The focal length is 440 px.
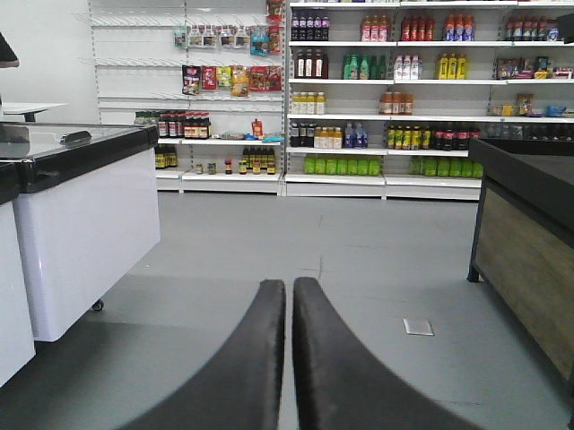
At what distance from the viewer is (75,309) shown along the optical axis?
1.314 m

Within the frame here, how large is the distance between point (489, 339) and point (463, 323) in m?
0.134

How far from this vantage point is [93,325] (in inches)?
73.77

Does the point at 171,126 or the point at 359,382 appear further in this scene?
the point at 171,126

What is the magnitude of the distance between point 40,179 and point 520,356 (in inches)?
68.83

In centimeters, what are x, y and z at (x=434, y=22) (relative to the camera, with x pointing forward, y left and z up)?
(368.4, -124.1, 147.0)

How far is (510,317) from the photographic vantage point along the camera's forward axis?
197.7cm

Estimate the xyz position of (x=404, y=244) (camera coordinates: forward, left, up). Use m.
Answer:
(2.836, -0.771, -0.278)

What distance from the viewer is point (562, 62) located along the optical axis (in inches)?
143.85

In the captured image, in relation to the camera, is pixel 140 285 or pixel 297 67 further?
pixel 297 67

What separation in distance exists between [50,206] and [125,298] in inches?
40.74

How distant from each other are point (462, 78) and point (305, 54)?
1312 mm

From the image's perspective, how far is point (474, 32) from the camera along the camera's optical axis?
12.168 feet

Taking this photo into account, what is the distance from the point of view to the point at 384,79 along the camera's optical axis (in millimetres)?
3864

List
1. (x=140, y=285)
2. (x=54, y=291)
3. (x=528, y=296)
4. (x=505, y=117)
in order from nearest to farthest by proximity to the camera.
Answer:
(x=54, y=291) < (x=528, y=296) < (x=140, y=285) < (x=505, y=117)

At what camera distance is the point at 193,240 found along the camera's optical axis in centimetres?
284.1

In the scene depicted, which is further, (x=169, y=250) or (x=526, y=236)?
(x=169, y=250)

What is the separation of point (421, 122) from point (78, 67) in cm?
316.0

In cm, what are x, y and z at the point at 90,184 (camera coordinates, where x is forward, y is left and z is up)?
(136.0, 58.9, 5.1)

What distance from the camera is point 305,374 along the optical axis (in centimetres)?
8.7

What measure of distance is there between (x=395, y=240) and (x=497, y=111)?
1766mm

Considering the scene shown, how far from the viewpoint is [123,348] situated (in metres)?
1.723

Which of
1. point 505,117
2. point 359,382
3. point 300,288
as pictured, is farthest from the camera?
point 505,117
